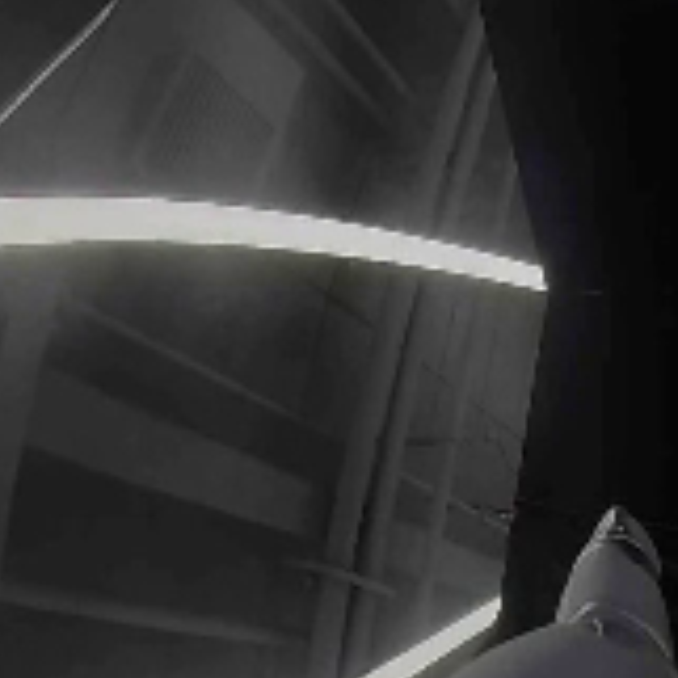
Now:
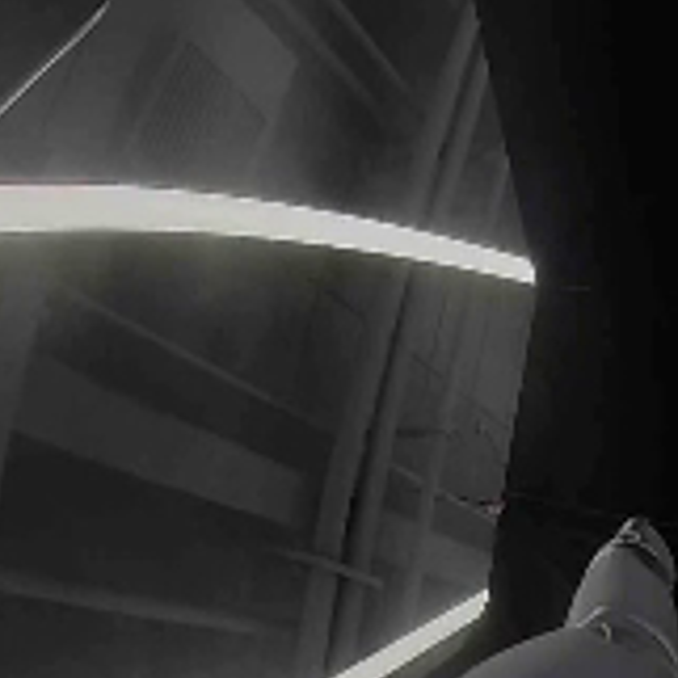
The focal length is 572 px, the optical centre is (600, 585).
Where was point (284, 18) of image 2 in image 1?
[290, 30]
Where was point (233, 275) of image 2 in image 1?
[242, 286]
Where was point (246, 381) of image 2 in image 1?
[256, 391]
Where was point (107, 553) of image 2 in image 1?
[118, 565]
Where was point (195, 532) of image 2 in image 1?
[207, 543]
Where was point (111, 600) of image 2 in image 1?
[123, 611]
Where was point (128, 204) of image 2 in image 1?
[136, 215]
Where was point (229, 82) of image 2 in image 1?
[236, 93]
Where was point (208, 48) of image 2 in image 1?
[215, 60]
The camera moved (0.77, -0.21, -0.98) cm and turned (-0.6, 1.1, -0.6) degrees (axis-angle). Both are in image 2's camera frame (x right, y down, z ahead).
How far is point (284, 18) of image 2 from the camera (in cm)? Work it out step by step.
Same point in image 1: (290, 30)
Lens distortion: too large to triangulate
Depth by eye ≈ 190.7 cm
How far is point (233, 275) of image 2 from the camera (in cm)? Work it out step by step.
Same point in image 1: (242, 286)
Lens distortion: too large to triangulate
Depth by eye ≈ 194.0 cm
